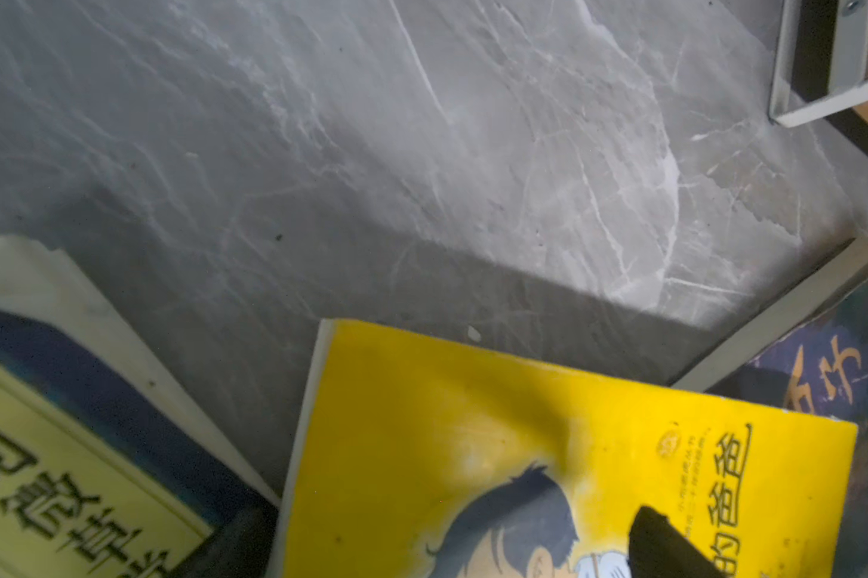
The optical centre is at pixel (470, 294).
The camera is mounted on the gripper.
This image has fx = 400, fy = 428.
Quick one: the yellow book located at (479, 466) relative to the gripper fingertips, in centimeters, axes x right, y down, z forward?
(0.8, -1.4, 0.2)
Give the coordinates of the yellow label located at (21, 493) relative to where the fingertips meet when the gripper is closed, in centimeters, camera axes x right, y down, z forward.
(-7.8, -1.8, -2.1)
